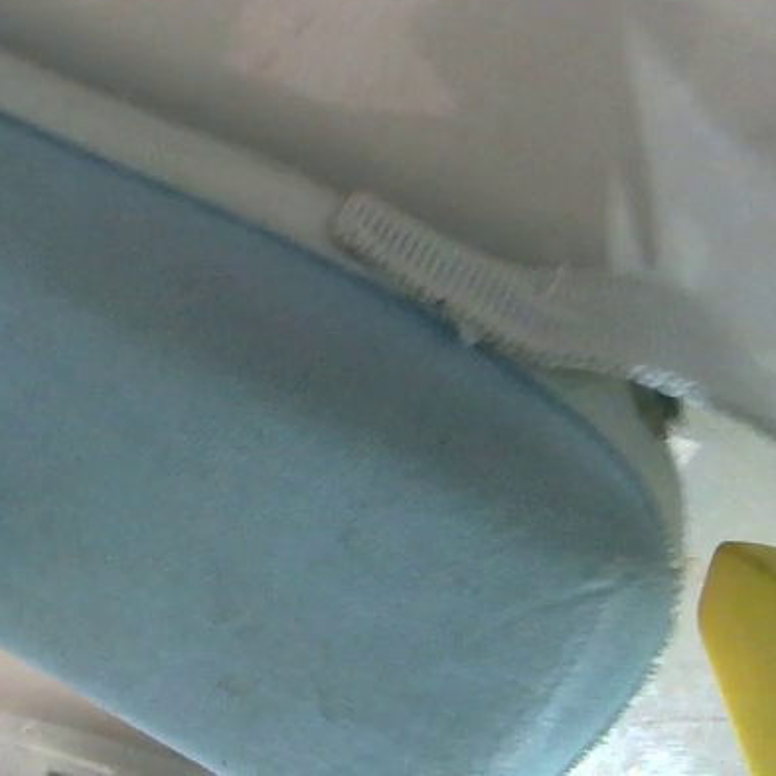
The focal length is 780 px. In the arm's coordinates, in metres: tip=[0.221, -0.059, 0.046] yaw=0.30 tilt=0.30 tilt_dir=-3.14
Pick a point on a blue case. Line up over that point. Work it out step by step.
Blue case: at (172, 480)
Going straight down, the gripper lands at: (317, 579)
Error right in the image ~ -0.018 m
Error up in the image ~ 0.012 m
Image right, in the arm's axes = (cos(yaw), sin(yaw)) = (cos(0.30), sin(0.30)) = (0.955, 0.296)
Image up, in the arm's axes = (-sin(yaw), cos(yaw)) = (-0.296, 0.955)
Move = error right * image right + error up * image up = -0.018 * (0.955, 0.296) + 0.012 * (-0.296, 0.955) = (-0.021, 0.006) m
Target = tip + move = (0.221, -0.059) + (-0.021, 0.006) = (0.200, -0.053) m
Distance to move = sqrt((-0.021)**2 + 0.006**2) = 0.022 m
Lined up before moving (within 0.02 m)? 0.022 >= 0.02, so no
